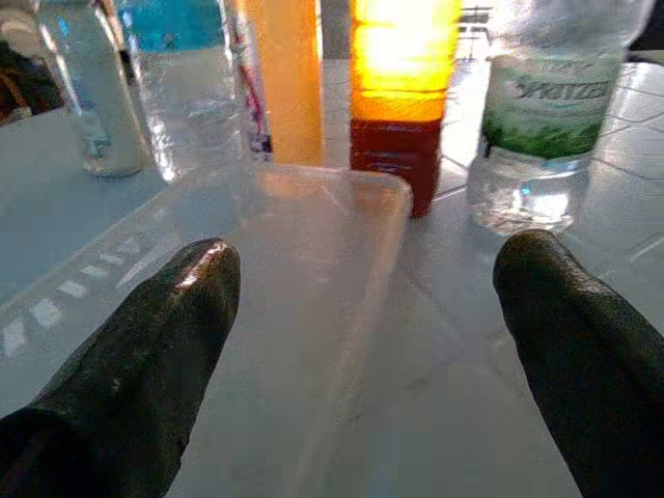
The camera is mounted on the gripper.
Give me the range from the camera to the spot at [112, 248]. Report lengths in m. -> 0.219 m or so.
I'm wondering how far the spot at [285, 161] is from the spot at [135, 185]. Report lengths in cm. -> About 11.4 cm, straight-line.
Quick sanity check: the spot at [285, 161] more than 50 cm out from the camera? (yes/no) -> no
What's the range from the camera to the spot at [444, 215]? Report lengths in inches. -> Approximately 9.9 in.
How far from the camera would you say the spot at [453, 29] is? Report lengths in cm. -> Somewhere near 19.6 cm.
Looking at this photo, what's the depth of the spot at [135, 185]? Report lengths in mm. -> Its depth is about 294 mm.
